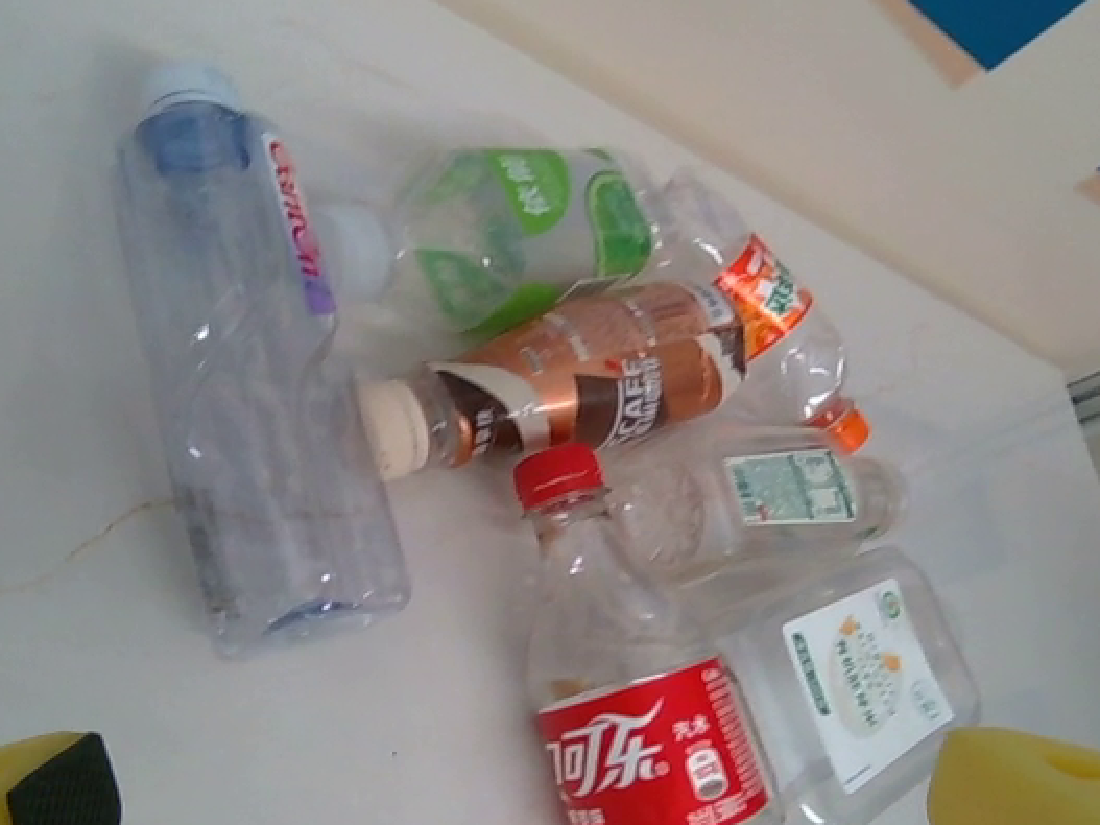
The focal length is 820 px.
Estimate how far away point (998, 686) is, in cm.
45.7
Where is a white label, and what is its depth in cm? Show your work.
Pixel: (877, 702)
Endpoints: (834, 602), (900, 757)
Size in the image = √((900 - 834)² + (757 - 602)²) = 168 px
Physical size ≈ 6.0 cm
Distance from the camera = focal length · physical size / size in the image = 820 · 6.0 / 168 = 29.3 cm
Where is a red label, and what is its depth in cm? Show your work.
Pixel: (656, 769)
Endpoints: (559, 793), (745, 737)
Size in the image = √((745 - 559)² + (793 - 737)²) = 194 px
Physical size ≈ 5.9 cm
Distance from the camera = focal length · physical size / size in the image = 820 · 5.9 / 194 = 24.9 cm
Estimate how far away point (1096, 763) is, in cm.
8.0
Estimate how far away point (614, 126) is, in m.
0.450
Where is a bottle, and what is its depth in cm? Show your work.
Pixel: (276, 483)
Endpoints: (153, 374), (335, 325)
Size in the image = √((335 - 153)² + (374 - 325)²) = 188 px
Physical size ≈ 5.3 cm
Distance from the camera = focal length · physical size / size in the image = 820 · 5.3 / 188 = 23.1 cm
